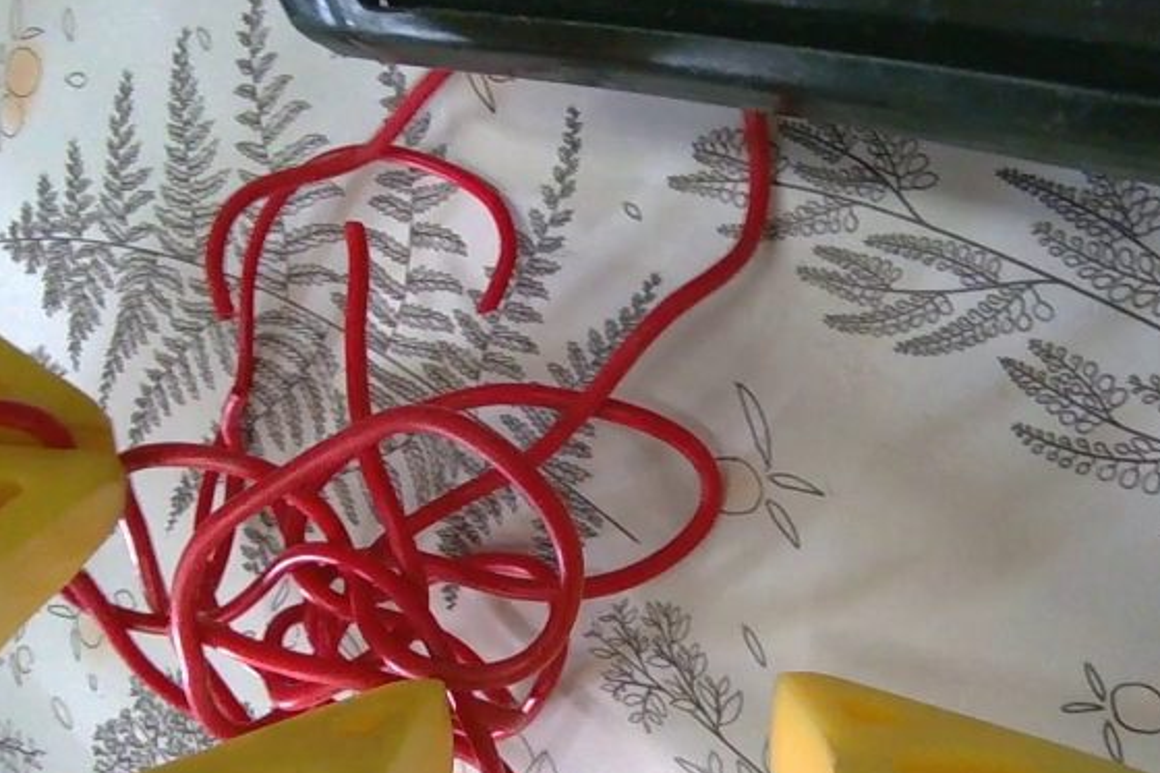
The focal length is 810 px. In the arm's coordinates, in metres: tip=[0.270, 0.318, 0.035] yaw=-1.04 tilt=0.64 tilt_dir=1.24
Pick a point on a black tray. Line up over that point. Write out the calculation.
Black tray: at (1047, 34)
Where the gripper would land: (676, 664)
Error right in the picture ≈ 0.045 m
Error up in the picture ≈ 0.063 m
Picture right, in the arm's axes = (cos(yaw), sin(yaw)) = (cos(-1.04), sin(-1.04)) = (0.506, -0.862)
Picture up, in the arm's axes = (-sin(yaw), cos(yaw)) = (0.862, 0.506)
Move = error right × picture right + error up × picture up = 0.045 × (0.506, -0.862) + 0.063 × (0.862, 0.506) = (0.077, -0.007) m
Goal = tip + move = (0.270, 0.318) + (0.077, -0.007) = (0.347, 0.311) m
Distance to move = √(0.077² + (-0.007)²) = 0.077 m
Lined up to begin with (within 0.02 m)? 0.077 ≥ 0.02, so no
